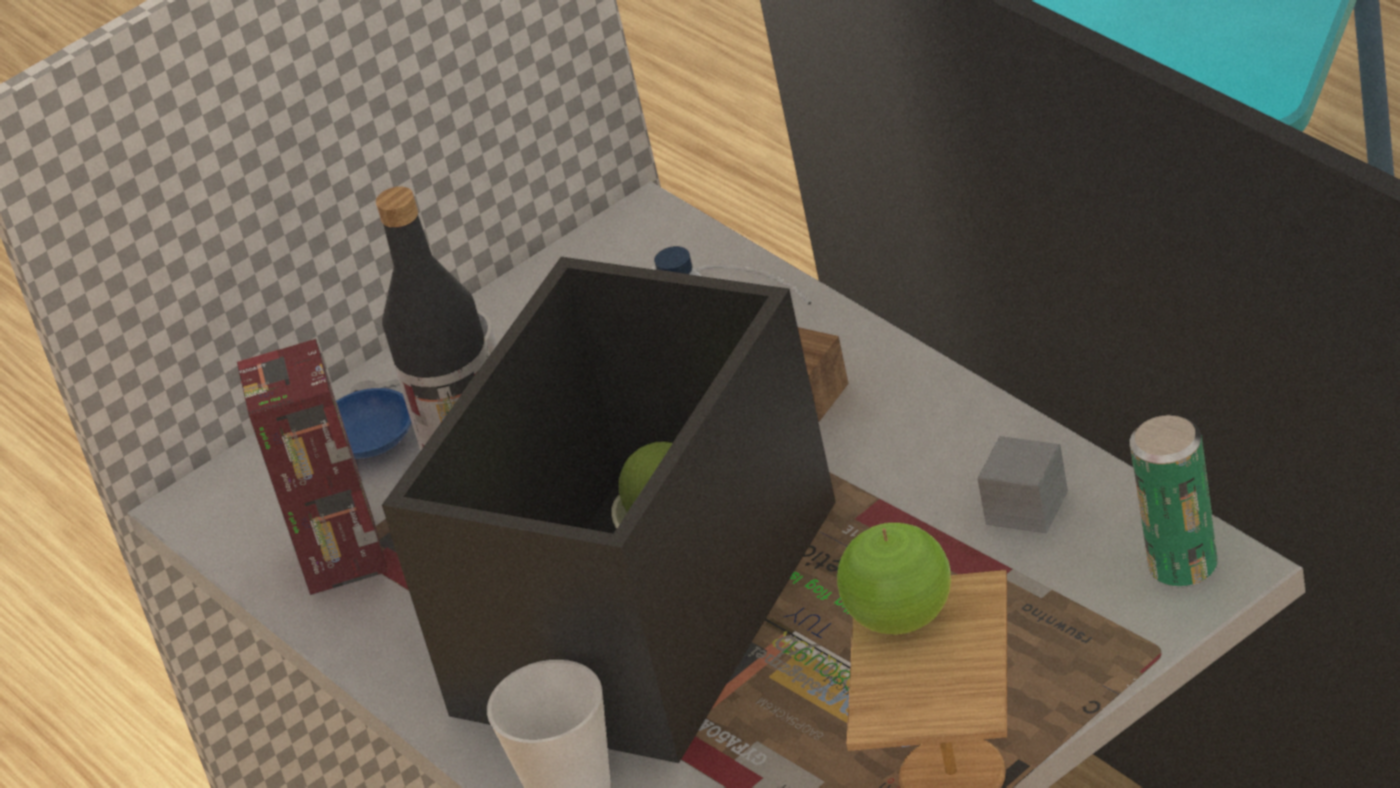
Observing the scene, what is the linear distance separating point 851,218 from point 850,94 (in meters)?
0.163

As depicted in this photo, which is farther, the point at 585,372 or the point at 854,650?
the point at 585,372

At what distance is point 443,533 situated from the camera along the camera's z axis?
2736 mm

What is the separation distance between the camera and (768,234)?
14.502 ft

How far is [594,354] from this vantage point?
2981 mm

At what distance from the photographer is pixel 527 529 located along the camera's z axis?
269.3 centimetres

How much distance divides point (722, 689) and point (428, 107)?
629mm

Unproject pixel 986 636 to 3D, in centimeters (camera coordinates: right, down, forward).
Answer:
(20.4, 17.3, 265.6)

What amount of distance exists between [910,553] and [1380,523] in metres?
0.566

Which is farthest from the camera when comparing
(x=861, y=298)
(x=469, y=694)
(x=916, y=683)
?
(x=861, y=298)

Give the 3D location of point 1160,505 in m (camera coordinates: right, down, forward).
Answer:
(0.344, 0.083, 2.788)

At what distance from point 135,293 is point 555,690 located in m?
0.549

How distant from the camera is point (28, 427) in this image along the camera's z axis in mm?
4398

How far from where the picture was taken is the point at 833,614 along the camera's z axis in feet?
9.483

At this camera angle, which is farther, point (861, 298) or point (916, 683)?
point (861, 298)

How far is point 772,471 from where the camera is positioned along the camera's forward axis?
113.13 inches

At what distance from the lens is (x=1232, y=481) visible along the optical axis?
3179 mm
